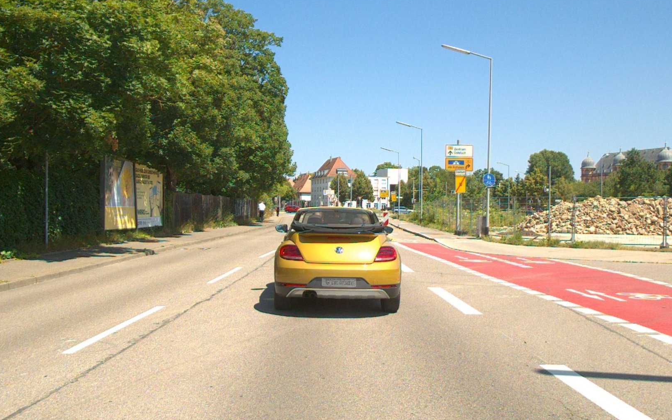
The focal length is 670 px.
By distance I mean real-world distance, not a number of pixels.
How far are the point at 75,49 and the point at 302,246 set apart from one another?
930cm

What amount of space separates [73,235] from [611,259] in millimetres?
17132

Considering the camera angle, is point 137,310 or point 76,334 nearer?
point 76,334

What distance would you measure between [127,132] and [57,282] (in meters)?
7.02

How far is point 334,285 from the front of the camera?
27.6ft

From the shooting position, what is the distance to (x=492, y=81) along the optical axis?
104ft

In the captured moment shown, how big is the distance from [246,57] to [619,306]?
4236cm

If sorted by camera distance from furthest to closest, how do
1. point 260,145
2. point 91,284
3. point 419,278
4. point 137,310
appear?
point 260,145, point 419,278, point 91,284, point 137,310

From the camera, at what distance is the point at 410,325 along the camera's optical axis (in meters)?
8.71

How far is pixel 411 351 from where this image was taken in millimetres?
7217

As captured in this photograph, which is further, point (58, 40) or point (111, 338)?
point (58, 40)

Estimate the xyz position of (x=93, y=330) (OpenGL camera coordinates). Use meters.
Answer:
(-3.03, -1.44, -8.37)

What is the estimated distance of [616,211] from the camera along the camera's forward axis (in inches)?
1694

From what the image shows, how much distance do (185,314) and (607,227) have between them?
122ft

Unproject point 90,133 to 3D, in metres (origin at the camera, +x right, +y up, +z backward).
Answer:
(-5.61, 1.66, -15.22)

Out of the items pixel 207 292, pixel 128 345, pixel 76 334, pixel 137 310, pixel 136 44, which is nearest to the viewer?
pixel 128 345

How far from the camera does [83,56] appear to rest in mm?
15216

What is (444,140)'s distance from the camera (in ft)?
126

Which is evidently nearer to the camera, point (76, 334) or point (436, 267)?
point (76, 334)

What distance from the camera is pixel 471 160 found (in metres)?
38.5

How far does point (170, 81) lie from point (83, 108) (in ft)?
10.9

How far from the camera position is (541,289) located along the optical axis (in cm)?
1273

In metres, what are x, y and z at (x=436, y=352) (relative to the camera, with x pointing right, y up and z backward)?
(1.08, -1.45, -7.14)
